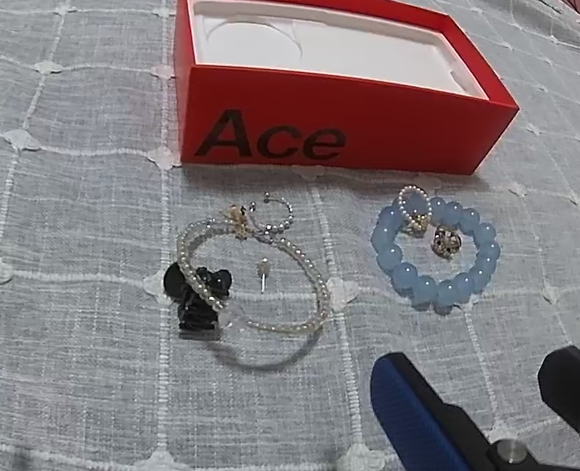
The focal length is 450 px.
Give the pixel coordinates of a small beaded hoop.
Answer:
(271, 215)

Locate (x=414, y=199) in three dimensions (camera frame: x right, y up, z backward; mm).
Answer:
(68, 19, -237)

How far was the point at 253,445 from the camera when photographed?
0.473 feet

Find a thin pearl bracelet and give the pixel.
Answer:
(288,282)

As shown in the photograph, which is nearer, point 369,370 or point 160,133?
point 369,370

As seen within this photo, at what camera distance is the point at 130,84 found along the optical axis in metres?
0.23

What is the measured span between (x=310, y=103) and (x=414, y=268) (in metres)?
0.09

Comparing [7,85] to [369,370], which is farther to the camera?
[7,85]

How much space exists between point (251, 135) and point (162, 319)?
0.304ft

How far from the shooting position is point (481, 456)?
74mm

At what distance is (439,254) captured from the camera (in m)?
0.22

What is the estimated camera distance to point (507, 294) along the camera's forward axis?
21.7cm

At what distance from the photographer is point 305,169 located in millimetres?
227

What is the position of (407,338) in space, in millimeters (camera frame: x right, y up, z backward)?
(52, -43, -186)

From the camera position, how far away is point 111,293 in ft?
0.53

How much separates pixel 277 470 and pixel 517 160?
10.22 inches

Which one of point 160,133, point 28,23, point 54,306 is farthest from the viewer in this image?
point 28,23

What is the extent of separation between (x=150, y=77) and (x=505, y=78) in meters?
0.32

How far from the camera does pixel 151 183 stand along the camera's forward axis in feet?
0.64
